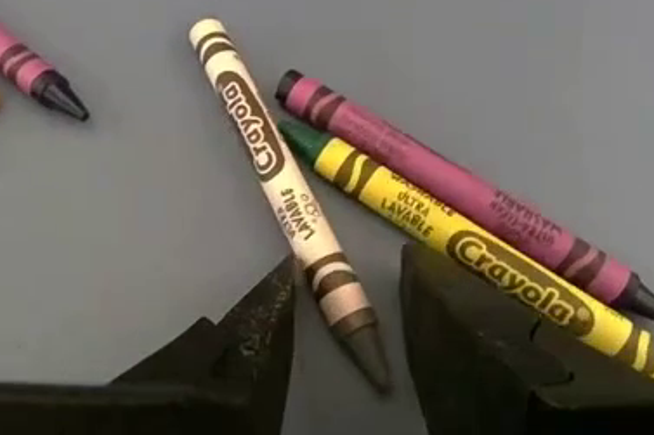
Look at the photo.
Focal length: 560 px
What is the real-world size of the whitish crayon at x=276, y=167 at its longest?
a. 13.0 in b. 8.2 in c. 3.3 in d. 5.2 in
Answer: c
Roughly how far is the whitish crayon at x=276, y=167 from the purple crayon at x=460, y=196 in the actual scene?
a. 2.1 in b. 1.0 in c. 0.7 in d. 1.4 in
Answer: d
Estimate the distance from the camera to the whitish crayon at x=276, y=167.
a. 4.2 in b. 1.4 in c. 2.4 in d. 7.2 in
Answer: a
